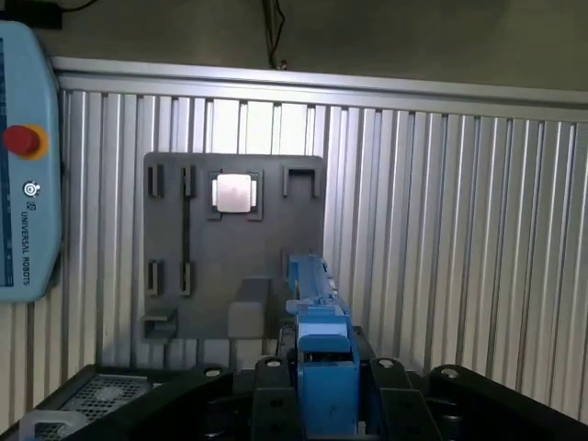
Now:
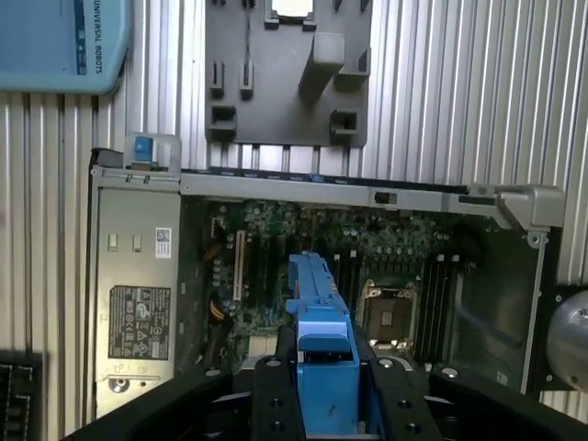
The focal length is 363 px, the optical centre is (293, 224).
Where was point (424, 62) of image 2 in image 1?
[383, 245]
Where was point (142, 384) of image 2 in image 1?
out of view
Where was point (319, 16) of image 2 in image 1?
[264, 209]
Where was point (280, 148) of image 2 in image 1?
[226, 341]
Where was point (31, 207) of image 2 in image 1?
out of view
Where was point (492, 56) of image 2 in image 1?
[461, 235]
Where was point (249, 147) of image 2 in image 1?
[193, 341]
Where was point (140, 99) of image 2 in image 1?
[76, 295]
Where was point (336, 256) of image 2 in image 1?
out of view
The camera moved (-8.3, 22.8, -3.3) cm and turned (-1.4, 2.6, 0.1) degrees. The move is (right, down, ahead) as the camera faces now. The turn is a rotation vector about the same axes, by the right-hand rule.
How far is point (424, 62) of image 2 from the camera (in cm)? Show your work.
Match in image 1: (383, 245)
Lens distortion: small
With the camera's turn undone = (383, 245) rotated by (1.4, -2.6, -0.1) degrees = (366, 236)
Parallax in y = 236 − 62 = 174 px
Pixels from centre = 236 − 224 = 12 px
Depth = (focal length × move down − pixels from centre × move ahead) / parallax = (363 × 22.8 − 12 × (-3.3)) / 174 = (8276.4 − (-39.6)) / 174 = 8316 / 174 = 47.8 cm
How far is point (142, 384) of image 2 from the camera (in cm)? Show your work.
Match in image 1: out of view, so can't triangulate
Depth ≈ 31.3 cm
